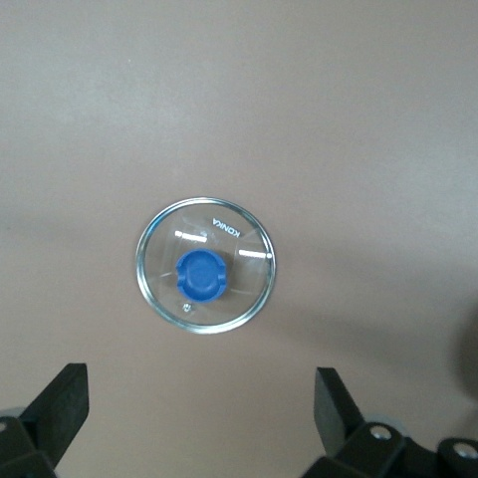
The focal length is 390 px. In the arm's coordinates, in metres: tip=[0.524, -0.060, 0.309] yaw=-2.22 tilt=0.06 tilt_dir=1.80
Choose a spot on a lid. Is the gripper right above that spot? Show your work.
Lid: at (202, 276)
Spot straight below the gripper: (228, 258)
Gap right in the picture ≈ -0.027 m
Gap up in the picture ≈ -0.011 m
Picture right, in the arm's axes = (cos(yaw), sin(yaw)) = (cos(-2.22), sin(-2.22)) = (-0.605, -0.797)
Picture up, in the arm's axes = (-sin(yaw), cos(yaw)) = (0.797, -0.605)
Move = gap right * picture right + gap up * picture up = -0.027 * (-0.605, -0.797) + (-0.011) * (0.797, -0.605) = (0.008, 0.028) m
New position = tip + move = (0.524, -0.060) + (0.008, 0.028) = (0.532, -0.032) m
Length of the move = sqrt(0.008^2 + 0.028^2) = 0.029 m
Lined up (within 0.02 m)? 0.029 >= 0.02, so no
